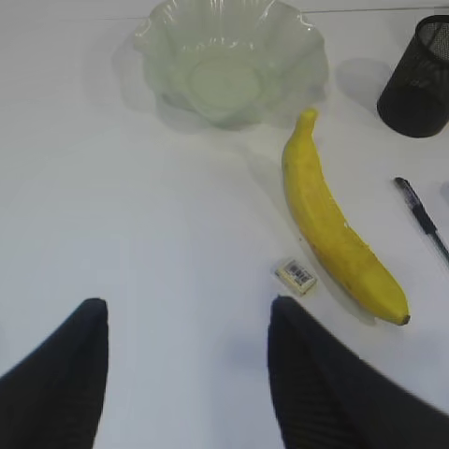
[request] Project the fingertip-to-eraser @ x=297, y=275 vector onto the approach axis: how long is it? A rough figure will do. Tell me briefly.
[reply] The eraser @ x=297, y=275: 273 mm.
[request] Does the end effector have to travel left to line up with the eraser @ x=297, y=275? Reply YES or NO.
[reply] NO
